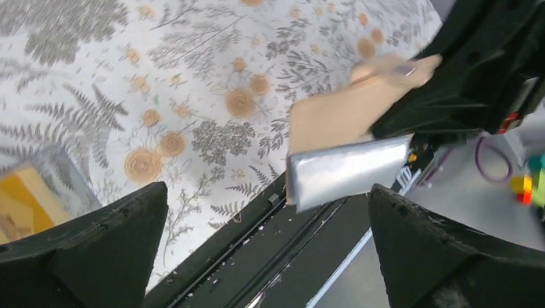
(1) Depth reading at the point at (348,150) (m)? Just the number.
Solution: 0.249
(2) For this image, determine the depth of the point at (5,196). [m] Just the number.
Solution: 0.282
(3) From where the camera stands, is the point at (314,114) or the point at (21,119) closer?
Solution: point at (314,114)
(4) How far from the camera would you say the point at (475,123) is (m)? Just the number.
Solution: 0.242
(5) Can you measure the point at (21,119) to the point at (348,150) (m)? Just the number.
Solution: 0.322
